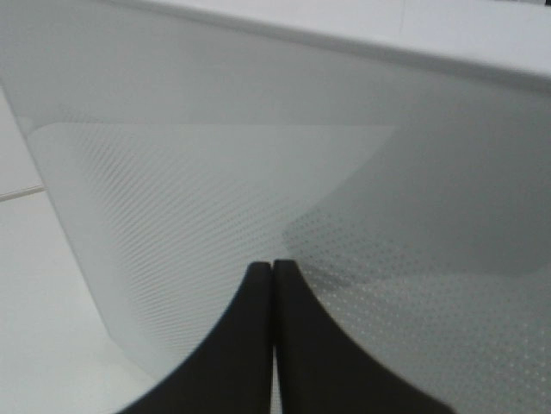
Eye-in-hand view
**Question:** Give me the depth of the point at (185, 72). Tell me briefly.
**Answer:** Roughly 11.9 centimetres from the viewpoint.

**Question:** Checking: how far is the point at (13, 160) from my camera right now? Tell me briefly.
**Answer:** About 55.5 centimetres from the camera.

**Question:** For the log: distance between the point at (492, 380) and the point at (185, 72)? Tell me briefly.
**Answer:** The distance is about 11.5 centimetres.

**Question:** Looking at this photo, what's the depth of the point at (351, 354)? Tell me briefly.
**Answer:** The depth is 7.4 centimetres.

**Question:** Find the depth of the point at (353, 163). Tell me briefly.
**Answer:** 10.1 centimetres from the camera.

